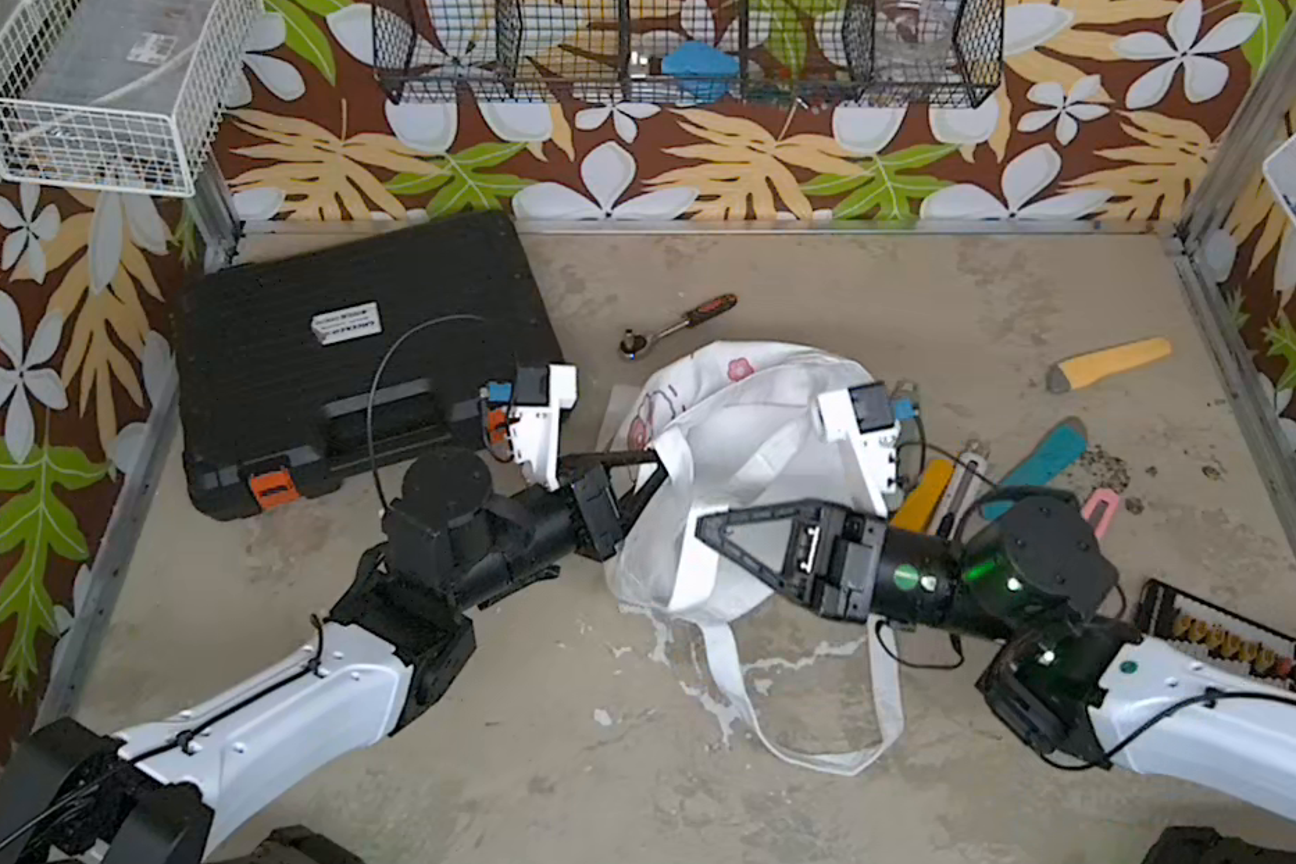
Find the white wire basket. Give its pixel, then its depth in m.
(104, 49), 0.862 m
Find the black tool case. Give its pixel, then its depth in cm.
(341, 359), 102.7 cm
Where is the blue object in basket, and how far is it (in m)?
(696, 65), 0.946 m
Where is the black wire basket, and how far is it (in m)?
(514, 14), 1.005 m
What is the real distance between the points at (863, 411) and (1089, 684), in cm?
20.1
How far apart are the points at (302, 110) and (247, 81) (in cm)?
6.5
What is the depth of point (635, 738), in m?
0.863
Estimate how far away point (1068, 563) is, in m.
0.563
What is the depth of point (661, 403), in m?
0.836
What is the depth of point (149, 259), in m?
1.104
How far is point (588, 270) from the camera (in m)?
1.197
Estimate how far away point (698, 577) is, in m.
0.636
